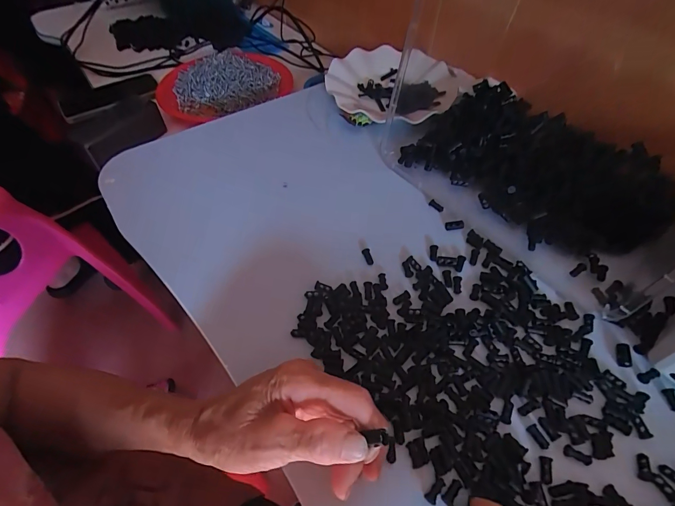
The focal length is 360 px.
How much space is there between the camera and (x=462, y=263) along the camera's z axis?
1.133 feet

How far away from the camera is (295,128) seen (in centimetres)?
49.5

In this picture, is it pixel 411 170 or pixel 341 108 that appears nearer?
pixel 411 170

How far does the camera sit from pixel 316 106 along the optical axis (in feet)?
1.624

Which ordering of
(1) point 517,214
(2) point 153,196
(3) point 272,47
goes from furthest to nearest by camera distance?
(3) point 272,47
(2) point 153,196
(1) point 517,214

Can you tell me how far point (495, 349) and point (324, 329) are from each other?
14.4cm

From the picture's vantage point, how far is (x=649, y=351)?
28.8cm

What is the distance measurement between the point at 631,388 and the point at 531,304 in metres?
0.091

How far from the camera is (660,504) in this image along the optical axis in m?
0.233

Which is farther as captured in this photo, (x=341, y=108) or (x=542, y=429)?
(x=341, y=108)

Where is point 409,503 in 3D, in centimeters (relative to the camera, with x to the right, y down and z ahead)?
(4.8, 16.6, 23.7)

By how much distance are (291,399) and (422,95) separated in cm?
45.2

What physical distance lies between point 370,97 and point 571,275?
35.5 centimetres

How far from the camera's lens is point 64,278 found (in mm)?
1095

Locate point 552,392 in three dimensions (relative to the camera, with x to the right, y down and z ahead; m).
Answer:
(0.165, 0.107, 0.274)

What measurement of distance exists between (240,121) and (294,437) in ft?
1.392

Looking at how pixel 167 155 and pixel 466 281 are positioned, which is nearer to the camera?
pixel 466 281

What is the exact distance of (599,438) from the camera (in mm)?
256

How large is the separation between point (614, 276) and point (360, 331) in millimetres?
245

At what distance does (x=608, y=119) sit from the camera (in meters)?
0.351

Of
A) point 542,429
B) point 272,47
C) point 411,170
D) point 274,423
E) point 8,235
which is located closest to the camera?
point 274,423

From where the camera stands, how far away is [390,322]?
12.20 inches

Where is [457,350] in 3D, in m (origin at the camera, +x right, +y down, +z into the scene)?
(0.099, 0.081, 0.295)
